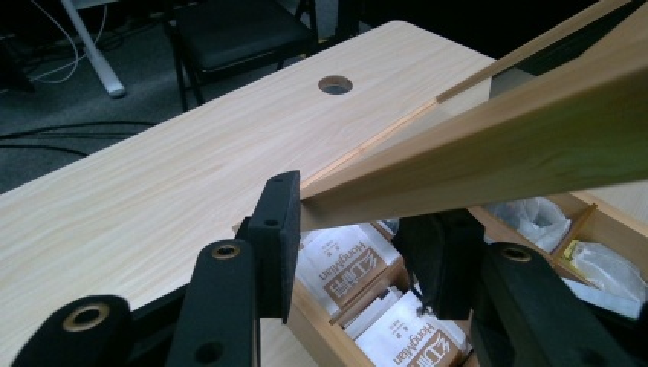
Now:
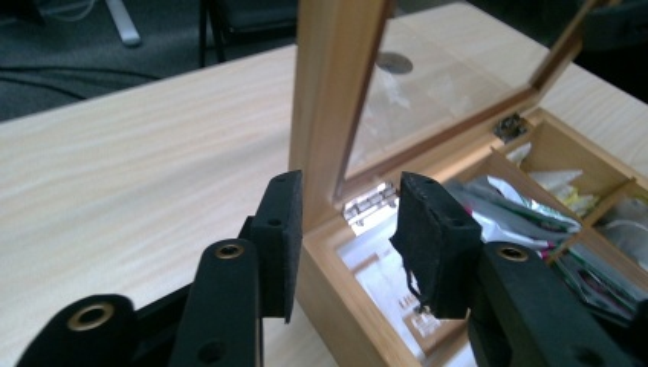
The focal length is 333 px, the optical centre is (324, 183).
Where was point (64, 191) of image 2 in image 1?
[70, 235]
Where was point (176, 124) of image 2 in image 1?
[154, 167]
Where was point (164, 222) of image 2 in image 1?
[151, 247]
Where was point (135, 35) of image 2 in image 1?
[120, 87]
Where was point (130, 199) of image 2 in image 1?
[123, 233]
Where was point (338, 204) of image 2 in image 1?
hidden
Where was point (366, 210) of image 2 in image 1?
hidden
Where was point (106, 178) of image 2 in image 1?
[101, 219]
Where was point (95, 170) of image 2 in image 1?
[92, 215]
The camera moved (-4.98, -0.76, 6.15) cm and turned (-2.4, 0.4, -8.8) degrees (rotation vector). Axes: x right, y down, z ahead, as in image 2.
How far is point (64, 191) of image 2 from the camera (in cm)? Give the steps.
Same point in image 1: (70, 235)
Lens distortion: small
Without the rotation = (70, 235) rotated by (2.4, -0.4, 8.8) degrees = (63, 181)
Parallax in y = 181 - 191 = -10 px
Pixels from centre = 181 - 183 = -2 px
Depth = (focal length * move down - pixels from centre * move ahead) / parallax = (333 * (-0.76) - (-2) * 6.15) / (-10) = (-253.08 - (-12.3)) / (-10) = -240.78 / (-10) = 24.1 cm
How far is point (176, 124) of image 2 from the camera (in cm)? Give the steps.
Same point in image 1: (154, 167)
Lens distortion: small
Without the rotation = (154, 167) rotated by (2.4, -0.4, 8.8) degrees = (156, 127)
Parallax in x = 156 - 176 = -20 px
Pixels from centre = 156 - 324 = -168 px
Depth = (focal length * move right - pixels from centre * move ahead) / parallax = (333 * (-4.98) - (-168) * 6.15) / (-20) = (-1658.34 - (-1033.2)) / (-20) = -625.14 / (-20) = 31.3 cm
